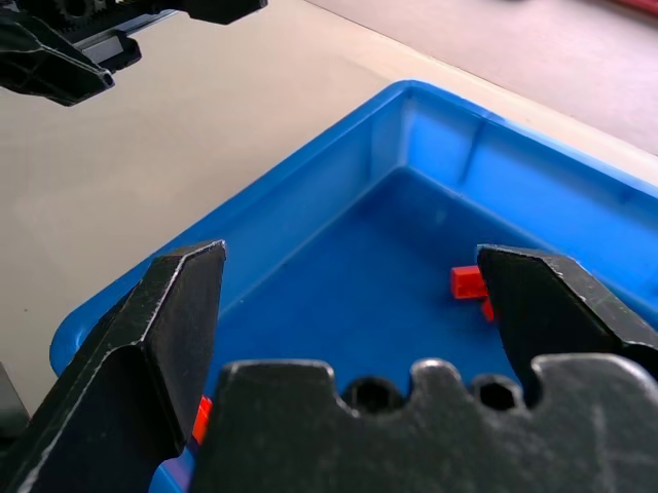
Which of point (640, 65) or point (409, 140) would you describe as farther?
point (640, 65)

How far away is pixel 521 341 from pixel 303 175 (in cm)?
15.6

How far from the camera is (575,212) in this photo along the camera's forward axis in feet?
0.707

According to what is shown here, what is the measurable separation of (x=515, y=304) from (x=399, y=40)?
1.318ft

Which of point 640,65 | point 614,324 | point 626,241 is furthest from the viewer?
point 640,65

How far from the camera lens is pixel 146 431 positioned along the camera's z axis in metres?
0.063

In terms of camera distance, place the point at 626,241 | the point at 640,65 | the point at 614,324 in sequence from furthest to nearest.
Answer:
the point at 640,65, the point at 626,241, the point at 614,324

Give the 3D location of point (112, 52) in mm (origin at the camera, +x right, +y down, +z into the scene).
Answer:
(-90, -82, 171)

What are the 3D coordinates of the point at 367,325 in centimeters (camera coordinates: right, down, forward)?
(2.3, 4.2, 21.4)

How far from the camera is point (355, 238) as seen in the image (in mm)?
251

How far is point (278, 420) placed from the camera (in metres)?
0.047

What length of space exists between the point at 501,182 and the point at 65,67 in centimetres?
21.7

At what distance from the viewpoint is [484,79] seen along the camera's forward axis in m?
0.363

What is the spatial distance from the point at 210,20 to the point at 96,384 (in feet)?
0.550

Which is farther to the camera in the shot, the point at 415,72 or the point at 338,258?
the point at 415,72

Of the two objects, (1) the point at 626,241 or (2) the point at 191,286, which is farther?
(1) the point at 626,241

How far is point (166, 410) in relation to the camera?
6.3 cm

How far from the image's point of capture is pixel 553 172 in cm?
21.2

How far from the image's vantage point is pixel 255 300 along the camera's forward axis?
0.744 ft

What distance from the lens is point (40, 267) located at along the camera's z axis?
0.262m

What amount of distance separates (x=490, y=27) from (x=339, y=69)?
0.167 meters

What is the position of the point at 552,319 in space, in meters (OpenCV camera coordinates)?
(0.040, 0.013, 0.071)

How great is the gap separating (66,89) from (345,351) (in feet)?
0.521
